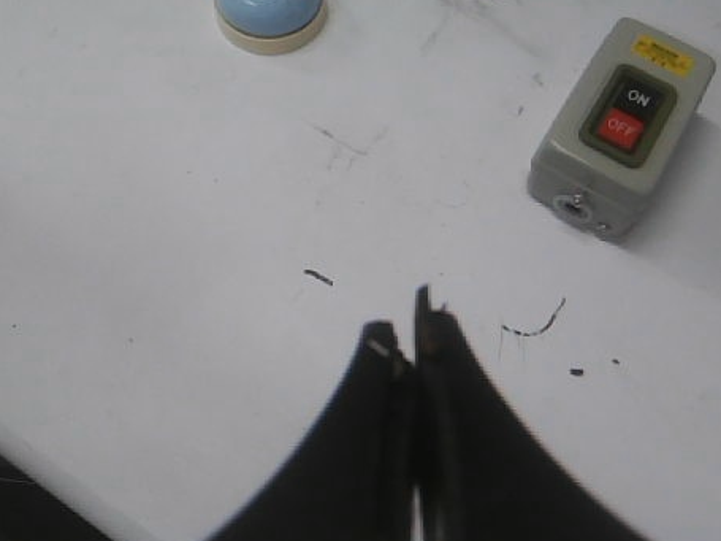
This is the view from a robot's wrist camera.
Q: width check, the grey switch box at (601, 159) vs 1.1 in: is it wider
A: Yes.
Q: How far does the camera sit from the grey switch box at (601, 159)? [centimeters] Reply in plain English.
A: Seen from the camera, the grey switch box at (601, 159) lies at a depth of 36 cm.
